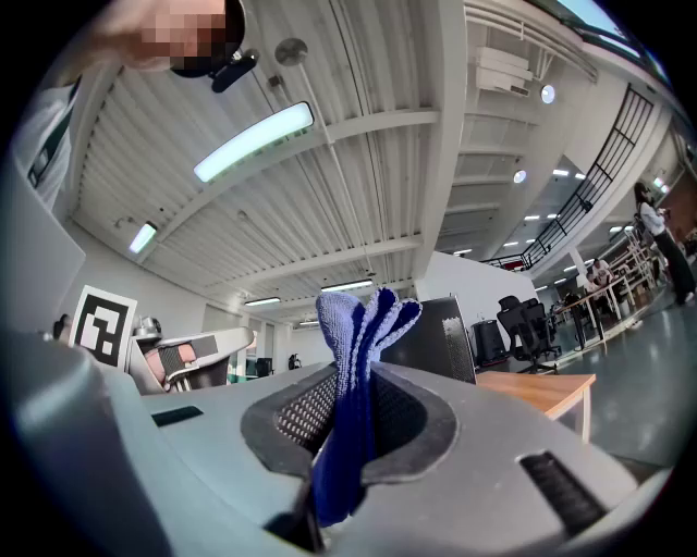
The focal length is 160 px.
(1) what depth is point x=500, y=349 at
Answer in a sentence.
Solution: Point x=500, y=349 sits 2.99m from the camera.
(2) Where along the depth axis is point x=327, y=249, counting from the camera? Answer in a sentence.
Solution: From the lens, point x=327, y=249 is about 2.95m away.
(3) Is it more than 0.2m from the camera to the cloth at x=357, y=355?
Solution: no
